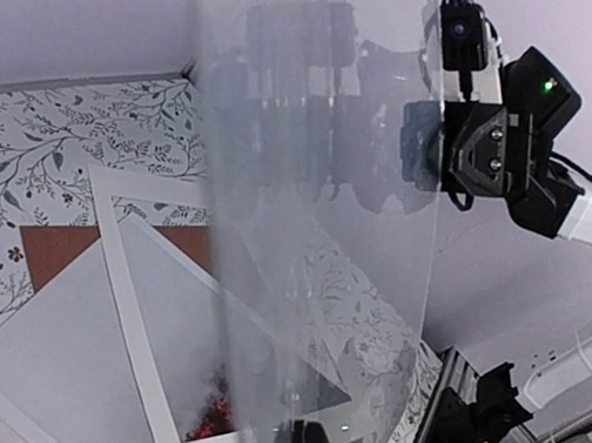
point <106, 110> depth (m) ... 0.63
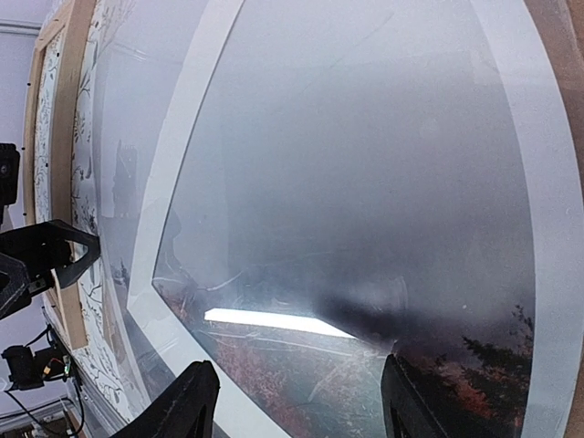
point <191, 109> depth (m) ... 0.14
